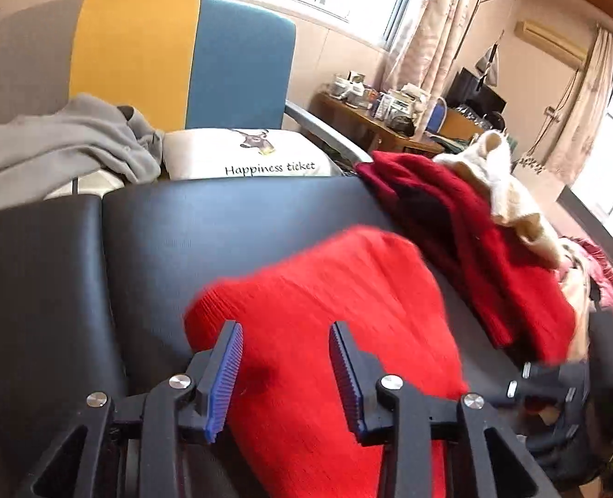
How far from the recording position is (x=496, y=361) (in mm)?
310

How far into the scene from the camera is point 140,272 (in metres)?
0.248

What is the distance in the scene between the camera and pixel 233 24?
674 millimetres

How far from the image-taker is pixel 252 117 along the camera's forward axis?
0.887 metres

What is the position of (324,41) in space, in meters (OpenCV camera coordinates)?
(0.109, -1.019, 1.128)

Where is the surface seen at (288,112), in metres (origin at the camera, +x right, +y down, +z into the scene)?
(-0.060, -0.501, 0.961)

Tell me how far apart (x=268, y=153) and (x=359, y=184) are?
0.920 feet

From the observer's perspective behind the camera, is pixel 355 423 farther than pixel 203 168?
No

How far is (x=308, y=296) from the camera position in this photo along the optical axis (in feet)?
0.566

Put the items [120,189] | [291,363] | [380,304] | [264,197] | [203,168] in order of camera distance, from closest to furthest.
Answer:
[291,363], [380,304], [120,189], [264,197], [203,168]

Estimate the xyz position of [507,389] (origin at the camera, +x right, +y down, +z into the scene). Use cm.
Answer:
(27.5, 18.5, 27.6)

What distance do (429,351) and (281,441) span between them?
0.373 feet

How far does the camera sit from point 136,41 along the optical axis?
1.736 ft

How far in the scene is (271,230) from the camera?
366 millimetres

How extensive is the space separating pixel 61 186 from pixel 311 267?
1.848ft

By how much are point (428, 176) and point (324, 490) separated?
1.610 ft

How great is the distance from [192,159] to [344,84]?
95.9cm

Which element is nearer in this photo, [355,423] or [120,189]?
[355,423]

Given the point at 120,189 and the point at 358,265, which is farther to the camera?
the point at 120,189

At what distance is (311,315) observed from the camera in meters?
0.165

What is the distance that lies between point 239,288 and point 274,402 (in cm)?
6.9

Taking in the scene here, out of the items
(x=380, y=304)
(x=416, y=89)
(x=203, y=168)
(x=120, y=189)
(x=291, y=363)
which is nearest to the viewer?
(x=291, y=363)

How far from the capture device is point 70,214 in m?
0.263
